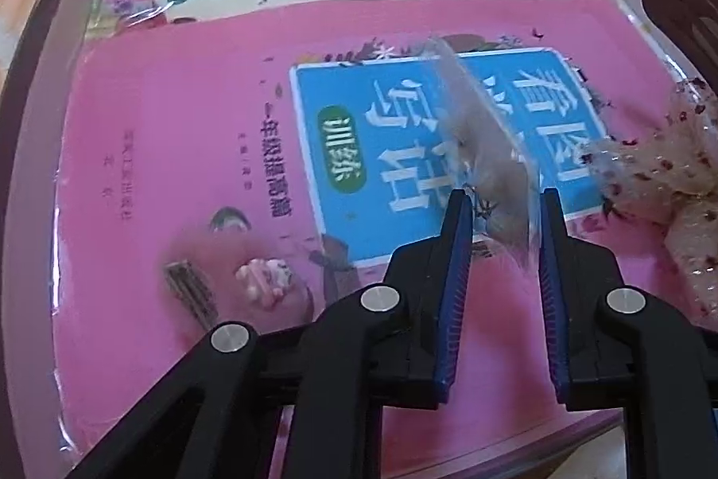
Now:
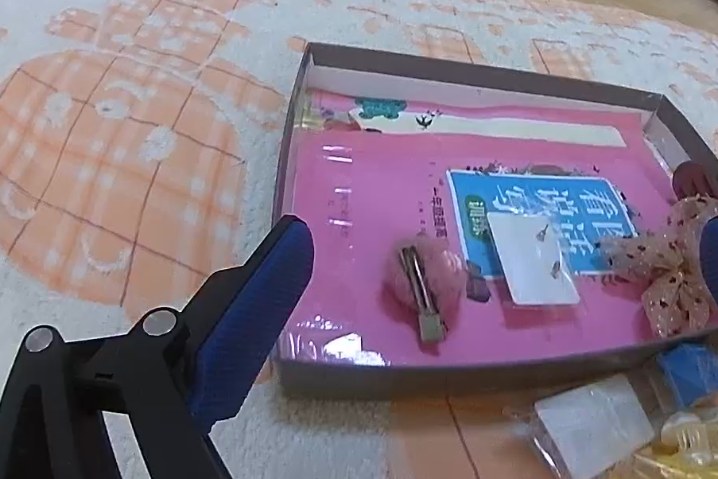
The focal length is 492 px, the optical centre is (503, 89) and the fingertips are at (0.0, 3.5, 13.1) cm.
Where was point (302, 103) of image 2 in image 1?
[88, 1]
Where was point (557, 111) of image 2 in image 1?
out of view
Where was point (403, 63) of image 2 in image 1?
out of view
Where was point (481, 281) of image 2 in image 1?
[349, 273]
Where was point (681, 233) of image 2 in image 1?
[691, 134]
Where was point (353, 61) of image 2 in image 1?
out of view
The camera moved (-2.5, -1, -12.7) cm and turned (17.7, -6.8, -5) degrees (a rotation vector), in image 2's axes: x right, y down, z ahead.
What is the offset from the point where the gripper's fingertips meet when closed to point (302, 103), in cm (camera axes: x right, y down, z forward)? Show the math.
In image 1: (88, 1)
Lens distortion: too large to triangulate
Depth by eye ≈ 29.4 cm
Right of the camera ≈ -12.8 cm
Down from the camera ≈ 0.9 cm
Offset = (right, down, depth) − fingertips = (-12.8, 0.9, 29.4) − (0.0, 3.5, 13.1) = (-12.8, -2.6, 16.3) cm
Is that point where the fingertips would close? no
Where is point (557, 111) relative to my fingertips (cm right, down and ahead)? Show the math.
In image 1: out of view, so can't triangulate
Depth by eye ≈ 39.4 cm
Right of the camera = (x − centre x) × depth / focal length = (557 − 503) × 39.4 / 492 = 4.3 cm
Down from the camera = (y − centre y) × depth / focal length = (111 − 89) × 39.4 / 492 = 1.8 cm
Offset = (right, down, depth) − fingertips = (4.3, 1.8, 39.4) − (0.0, 3.5, 13.1) = (4.3, -1.7, 26.3) cm
Is that point where the fingertips would close? no
